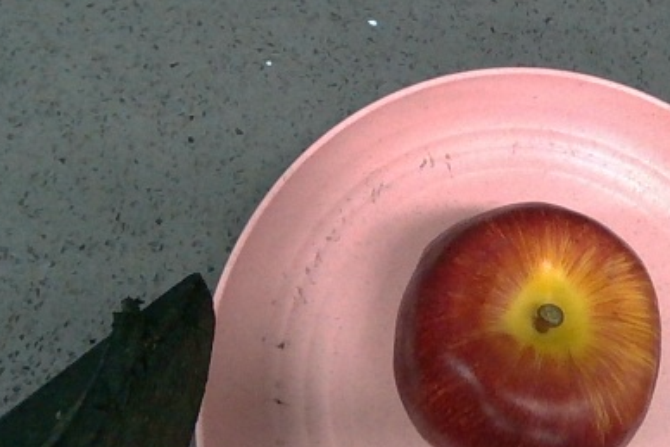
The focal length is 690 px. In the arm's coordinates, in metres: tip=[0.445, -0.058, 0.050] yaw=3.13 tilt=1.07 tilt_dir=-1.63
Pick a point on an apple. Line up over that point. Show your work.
Apple: at (527, 323)
Spot straight below the gripper: (429, 420)
Error right in the picture ≈ 0.023 m
Error up in the picture ≈ 0.022 m
Picture right, in the arm's axes = (cos(yaw), sin(yaw)) = (cos(3.13), sin(3.13)) = (-1.000, 0.012)
Picture up, in the arm's axes = (-sin(yaw), cos(yaw)) = (-0.012, -1.000)
Move = error right * picture right + error up * picture up = 0.023 * (-1.000, 0.012) + 0.022 * (-0.012, -1.000) = (-0.023, -0.022) m
Target = tip + move = (0.445, -0.058) + (-0.023, -0.022) = (0.422, -0.080) m
Distance to move = sqrt((-0.023)^2 + (-0.022)^2) = 0.032 m
Lined up before the move (within 0.02 m)? 0.032 >= 0.02, so no
